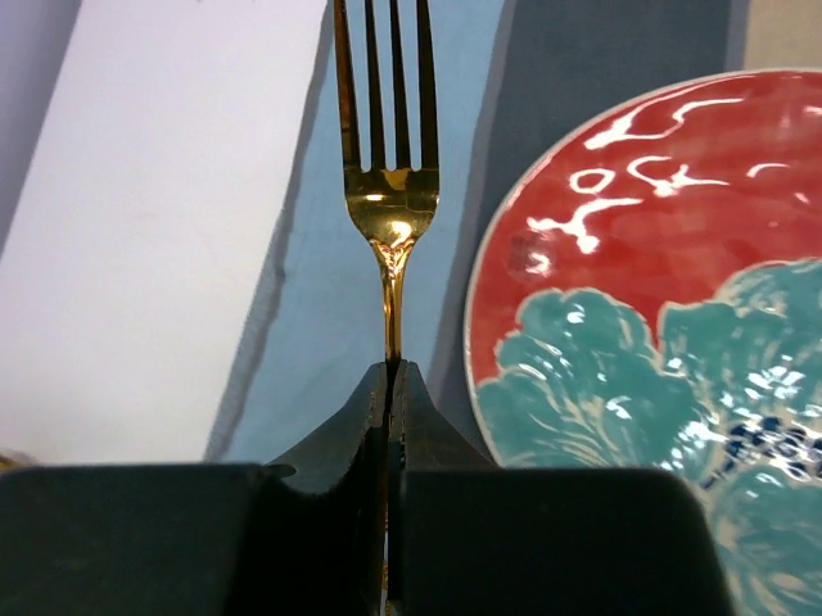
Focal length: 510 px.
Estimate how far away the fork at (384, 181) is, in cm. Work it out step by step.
Real size ≈ 2.5 cm
Opposite edges: (345, 184), (438, 178)
Size in pixels = √((438 - 345)² + (184 - 178)²) = 93 px
Distance from the camera = focal length · real size / size in pixels = 510 · 2.5 / 93 = 13.7 cm
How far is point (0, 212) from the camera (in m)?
0.395
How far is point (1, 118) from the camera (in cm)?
39.7
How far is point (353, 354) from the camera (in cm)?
25.8
